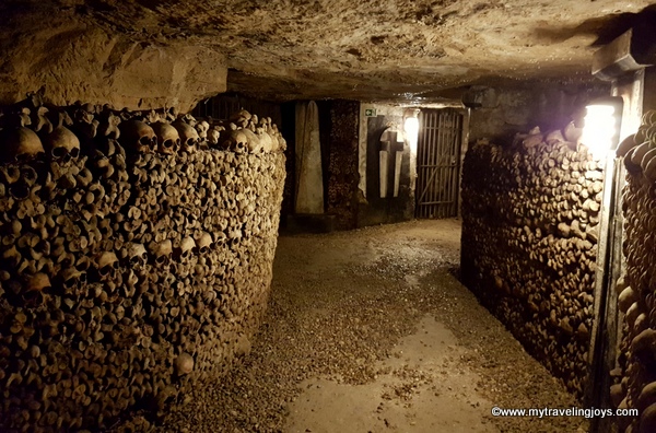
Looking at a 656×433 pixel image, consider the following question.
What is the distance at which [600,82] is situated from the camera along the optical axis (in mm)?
5383

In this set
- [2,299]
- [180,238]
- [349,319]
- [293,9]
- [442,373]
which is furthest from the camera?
[349,319]

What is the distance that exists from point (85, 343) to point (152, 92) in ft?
7.32

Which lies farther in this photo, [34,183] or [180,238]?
[180,238]

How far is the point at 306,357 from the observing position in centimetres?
414

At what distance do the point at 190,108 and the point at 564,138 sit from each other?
3719mm

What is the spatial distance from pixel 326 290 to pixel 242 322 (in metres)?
1.92

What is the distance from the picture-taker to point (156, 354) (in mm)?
3092

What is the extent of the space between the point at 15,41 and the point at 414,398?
12.2ft

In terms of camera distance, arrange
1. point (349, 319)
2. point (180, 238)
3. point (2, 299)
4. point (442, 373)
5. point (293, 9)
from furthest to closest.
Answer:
point (349, 319) → point (442, 373) → point (180, 238) → point (293, 9) → point (2, 299)

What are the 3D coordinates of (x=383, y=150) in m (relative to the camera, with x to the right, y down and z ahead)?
(1.22, -1.46, 9.83)

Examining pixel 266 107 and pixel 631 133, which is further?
pixel 266 107

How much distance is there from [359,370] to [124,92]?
10.1 ft

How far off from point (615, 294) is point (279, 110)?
24.4 ft

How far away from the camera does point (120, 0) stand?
8.36 feet

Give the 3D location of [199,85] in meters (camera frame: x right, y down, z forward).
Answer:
(-1.27, -1.30, 4.41)

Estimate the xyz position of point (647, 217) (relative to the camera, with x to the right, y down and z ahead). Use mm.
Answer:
(1725, 3, 2398)

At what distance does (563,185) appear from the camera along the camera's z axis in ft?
12.3

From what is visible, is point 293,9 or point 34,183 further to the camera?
point 293,9

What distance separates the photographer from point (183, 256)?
3242 millimetres

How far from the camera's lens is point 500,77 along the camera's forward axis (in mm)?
4992

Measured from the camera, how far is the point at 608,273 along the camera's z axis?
3090 millimetres

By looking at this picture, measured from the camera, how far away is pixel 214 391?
3.48m
